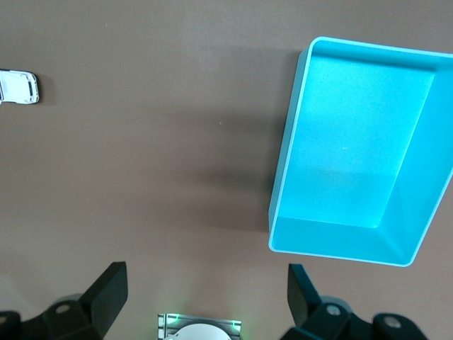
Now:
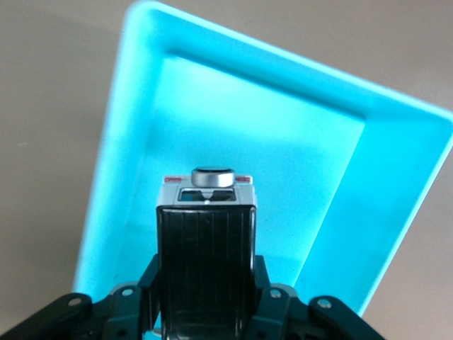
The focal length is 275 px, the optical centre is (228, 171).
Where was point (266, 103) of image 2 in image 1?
[364, 73]
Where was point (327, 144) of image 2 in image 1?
[408, 93]
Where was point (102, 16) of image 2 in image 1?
[263, 41]
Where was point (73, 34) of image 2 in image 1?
[248, 54]
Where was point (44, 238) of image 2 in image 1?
[233, 177]
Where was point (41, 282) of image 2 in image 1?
[231, 204]
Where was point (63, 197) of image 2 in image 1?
[244, 151]
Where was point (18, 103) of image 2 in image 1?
[219, 99]
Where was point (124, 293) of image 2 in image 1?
on the gripper
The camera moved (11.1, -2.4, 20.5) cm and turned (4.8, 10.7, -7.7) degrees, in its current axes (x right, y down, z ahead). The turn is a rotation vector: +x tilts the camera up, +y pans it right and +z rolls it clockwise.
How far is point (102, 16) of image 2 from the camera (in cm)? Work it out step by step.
Match in image 1: (263, 41)
Lens distortion: small
Without the rotation = (263, 41) rotated by (-4.8, -10.7, 7.7) degrees = (226, 72)
Shift in x = 226 - 102 = 124 px
Pixels from centre = 226 - 228 = -2 px
Depth = (focal length × move right - pixels from centre × move ahead) / shift = (275 × 11.1 - (-2) × 20.5) / 124 = (3052.5 - (-41)) / 124 = 3093.5 / 124 = 24.9 cm
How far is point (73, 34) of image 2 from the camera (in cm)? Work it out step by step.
Match in image 1: (248, 54)
Lens distortion: small
Without the rotation = (248, 54) rotated by (-4.8, -10.7, 7.7) degrees = (210, 81)
Shift in x = 210 - 73 = 137 px
Pixels from centre = 210 - 228 = -18 px
Depth = (focal length × move right - pixels from centre × move ahead) / shift = (275 × 11.1 - (-18) × 20.5) / 137 = (3052.5 - (-369)) / 137 = 3421.5 / 137 = 25.0 cm
